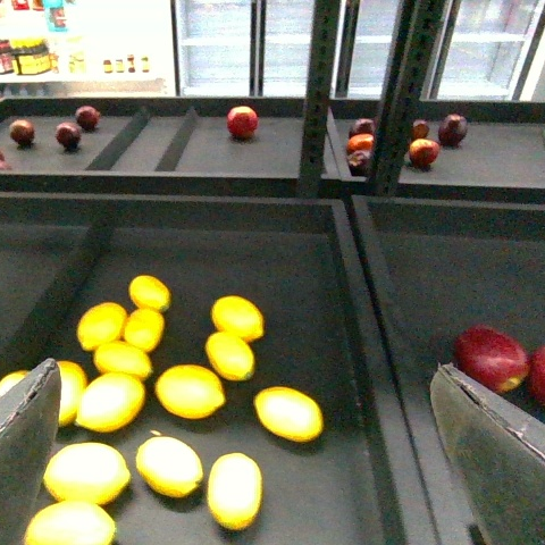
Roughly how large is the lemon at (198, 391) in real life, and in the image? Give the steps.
True span ≈ 8.6 cm
Edges: (156, 391), (223, 391)
Span in the image = 223 − 156 = 67 px
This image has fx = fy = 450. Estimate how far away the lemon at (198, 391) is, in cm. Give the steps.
Distance = focal length × true span / span in the image = 450 × 8.6 / 67 = 57.8 cm
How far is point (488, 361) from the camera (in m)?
0.572
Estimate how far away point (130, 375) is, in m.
0.604
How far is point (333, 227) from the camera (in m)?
0.867
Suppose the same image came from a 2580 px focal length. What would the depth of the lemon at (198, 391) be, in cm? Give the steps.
Distance = focal length × true span / span in the image = 2580 × 8.6 / 67 = 331.2 cm
